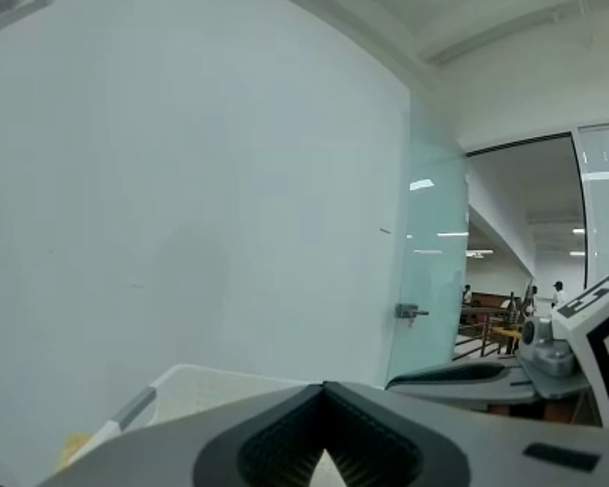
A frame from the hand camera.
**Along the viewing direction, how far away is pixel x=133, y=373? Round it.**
Roughly 57 cm.

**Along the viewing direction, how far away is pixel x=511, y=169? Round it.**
Roughly 216 cm.

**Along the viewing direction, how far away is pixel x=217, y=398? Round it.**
Roughly 31 cm.

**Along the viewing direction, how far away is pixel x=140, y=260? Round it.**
Roughly 62 cm.

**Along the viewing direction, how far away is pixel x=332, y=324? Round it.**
Roughly 96 cm.

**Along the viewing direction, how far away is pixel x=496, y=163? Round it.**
Roughly 211 cm.

